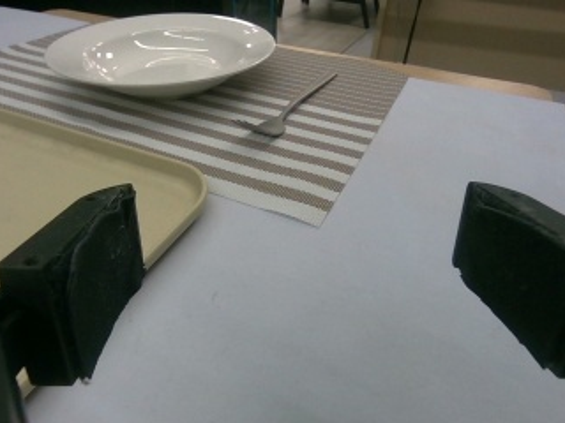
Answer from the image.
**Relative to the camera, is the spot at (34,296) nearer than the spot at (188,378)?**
Yep.

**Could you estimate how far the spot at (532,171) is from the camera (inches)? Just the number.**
10.9

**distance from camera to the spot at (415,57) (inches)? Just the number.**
57.2

